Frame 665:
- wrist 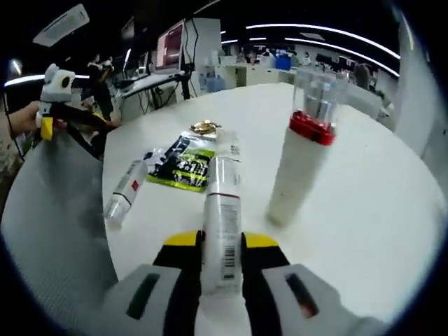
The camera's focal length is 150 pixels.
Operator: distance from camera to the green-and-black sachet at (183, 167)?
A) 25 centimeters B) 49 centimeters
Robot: A
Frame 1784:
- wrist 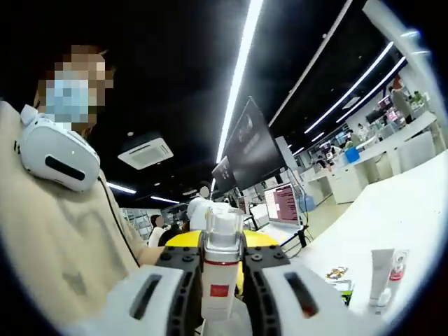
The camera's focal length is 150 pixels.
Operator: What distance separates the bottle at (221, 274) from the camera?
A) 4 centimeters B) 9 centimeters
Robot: B
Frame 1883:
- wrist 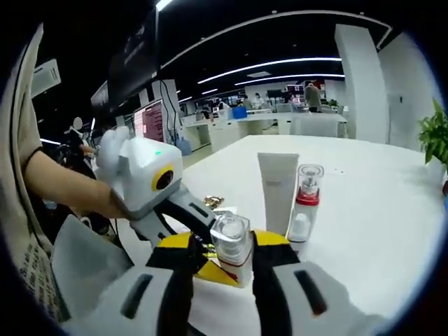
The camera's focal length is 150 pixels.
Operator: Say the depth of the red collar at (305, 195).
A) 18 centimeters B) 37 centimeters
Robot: A
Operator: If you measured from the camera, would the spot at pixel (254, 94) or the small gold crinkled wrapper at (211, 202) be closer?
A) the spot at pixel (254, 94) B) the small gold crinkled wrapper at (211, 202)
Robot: B
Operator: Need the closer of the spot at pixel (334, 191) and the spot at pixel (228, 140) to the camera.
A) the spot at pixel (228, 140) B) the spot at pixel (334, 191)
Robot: B
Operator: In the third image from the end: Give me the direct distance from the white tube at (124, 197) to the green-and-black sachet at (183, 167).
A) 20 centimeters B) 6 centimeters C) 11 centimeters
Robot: C
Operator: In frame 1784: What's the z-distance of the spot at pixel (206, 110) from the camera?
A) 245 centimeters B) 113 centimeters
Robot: A
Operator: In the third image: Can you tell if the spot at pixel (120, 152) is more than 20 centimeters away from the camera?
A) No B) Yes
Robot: A
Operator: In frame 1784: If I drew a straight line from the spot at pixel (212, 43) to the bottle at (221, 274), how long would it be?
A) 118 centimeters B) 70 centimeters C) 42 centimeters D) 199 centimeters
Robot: D
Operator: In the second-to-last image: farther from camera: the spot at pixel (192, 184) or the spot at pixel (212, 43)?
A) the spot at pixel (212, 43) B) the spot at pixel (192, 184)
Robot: B
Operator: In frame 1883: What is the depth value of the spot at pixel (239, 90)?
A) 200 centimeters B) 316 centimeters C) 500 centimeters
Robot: C
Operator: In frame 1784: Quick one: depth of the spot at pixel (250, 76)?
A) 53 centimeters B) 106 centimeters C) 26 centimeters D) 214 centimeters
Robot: D
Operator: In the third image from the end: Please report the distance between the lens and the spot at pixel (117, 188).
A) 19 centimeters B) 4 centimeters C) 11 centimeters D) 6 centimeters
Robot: A
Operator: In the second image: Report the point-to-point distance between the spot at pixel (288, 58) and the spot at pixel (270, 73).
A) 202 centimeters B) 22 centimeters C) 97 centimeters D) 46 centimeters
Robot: D
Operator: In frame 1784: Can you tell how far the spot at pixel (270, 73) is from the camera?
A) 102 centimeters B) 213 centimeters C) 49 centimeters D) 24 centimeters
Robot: B
